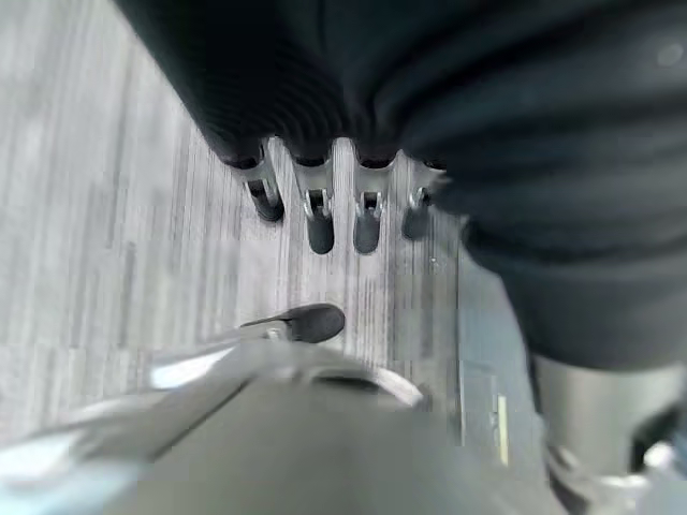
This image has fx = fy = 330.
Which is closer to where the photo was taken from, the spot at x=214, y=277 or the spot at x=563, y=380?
The spot at x=563, y=380.
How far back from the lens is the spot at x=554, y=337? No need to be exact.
Approx. 74 mm.
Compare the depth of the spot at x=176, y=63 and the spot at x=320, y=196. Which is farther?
The spot at x=320, y=196.
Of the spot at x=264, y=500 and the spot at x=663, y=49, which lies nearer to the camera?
The spot at x=663, y=49.
